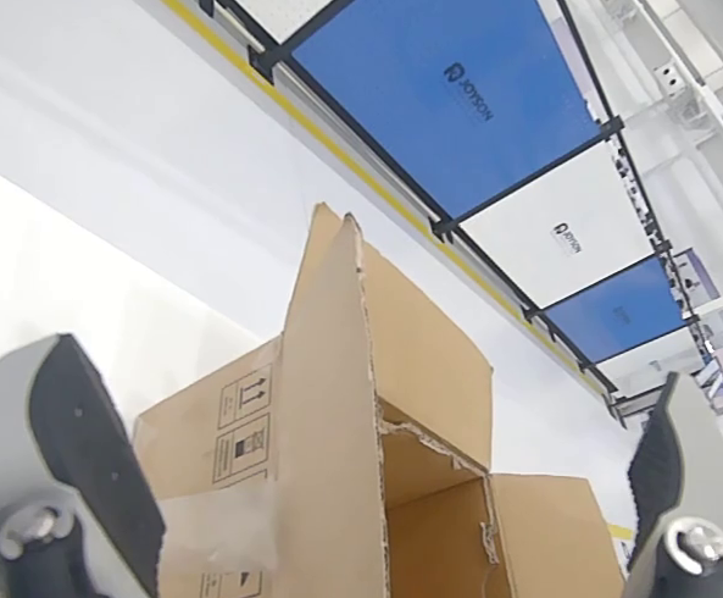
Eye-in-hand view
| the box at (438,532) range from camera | 0.56 m |
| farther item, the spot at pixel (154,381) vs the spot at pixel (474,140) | The spot at pixel (474,140) |
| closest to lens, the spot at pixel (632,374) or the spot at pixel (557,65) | The spot at pixel (557,65) |
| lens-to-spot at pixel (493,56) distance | 2.61 m |
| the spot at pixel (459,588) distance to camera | 0.52 m |
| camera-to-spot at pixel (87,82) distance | 1.55 m |
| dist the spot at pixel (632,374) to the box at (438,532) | 5.91 m |
